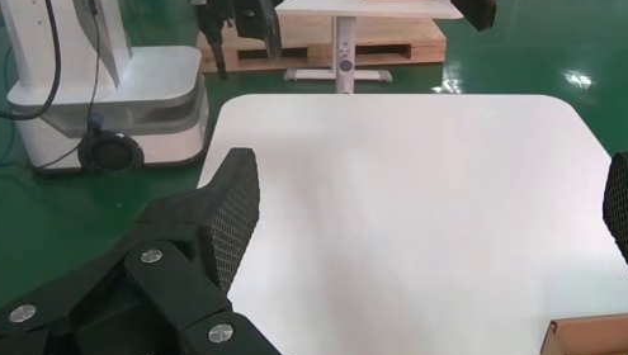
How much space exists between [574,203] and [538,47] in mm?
2408

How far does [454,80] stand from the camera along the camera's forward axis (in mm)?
2595

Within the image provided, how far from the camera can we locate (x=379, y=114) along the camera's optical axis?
0.869 m

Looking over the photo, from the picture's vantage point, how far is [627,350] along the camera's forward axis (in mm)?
488

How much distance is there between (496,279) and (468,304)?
0.047m

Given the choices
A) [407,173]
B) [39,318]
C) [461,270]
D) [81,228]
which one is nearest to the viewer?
[39,318]

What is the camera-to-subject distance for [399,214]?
68.5 cm

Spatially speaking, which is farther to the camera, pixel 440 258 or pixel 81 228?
pixel 81 228

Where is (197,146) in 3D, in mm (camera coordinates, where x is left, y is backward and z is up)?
(424, -2148, 119)

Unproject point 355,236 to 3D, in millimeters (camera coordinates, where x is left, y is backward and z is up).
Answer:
(-52, -665, -70)

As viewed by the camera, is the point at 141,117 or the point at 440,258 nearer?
the point at 440,258

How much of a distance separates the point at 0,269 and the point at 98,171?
0.464 metres

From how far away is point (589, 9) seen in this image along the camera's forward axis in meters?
3.122

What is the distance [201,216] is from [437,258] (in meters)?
0.535

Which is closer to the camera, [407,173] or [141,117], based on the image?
[407,173]

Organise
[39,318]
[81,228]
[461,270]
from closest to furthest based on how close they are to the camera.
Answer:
[39,318]
[461,270]
[81,228]

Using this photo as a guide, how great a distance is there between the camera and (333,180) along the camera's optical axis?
75.6cm

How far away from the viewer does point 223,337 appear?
86mm

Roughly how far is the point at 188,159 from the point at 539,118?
1579mm

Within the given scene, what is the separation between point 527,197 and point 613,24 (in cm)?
282.4

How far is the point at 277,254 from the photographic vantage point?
659mm

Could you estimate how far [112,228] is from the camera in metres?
1.862

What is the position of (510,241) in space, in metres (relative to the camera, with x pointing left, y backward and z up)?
(-0.228, -0.624, -0.075)
